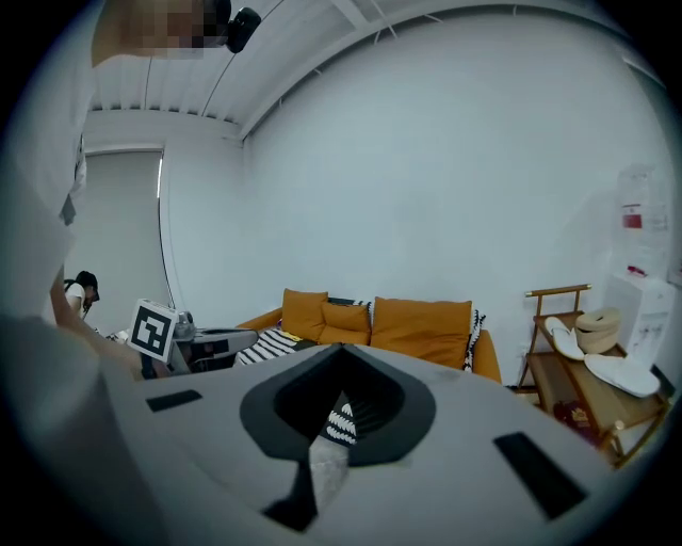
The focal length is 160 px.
[request] Need to know how much deeper the point at x=213, y=139 is than the sofa at x=416, y=325. Answer in cm. No need to be exact.
[reply] 70 centimeters.
[request] how far away is the point at x=451, y=288 from the camera in this shot
Answer in cm. No need to be exact.
[reply] 80 centimeters.
[request] Could you tell me how far apart the point at x=451, y=288 and the sofa at x=416, y=325 really are? Answer in cm. No need to be exact.
[reply] 30 centimeters.
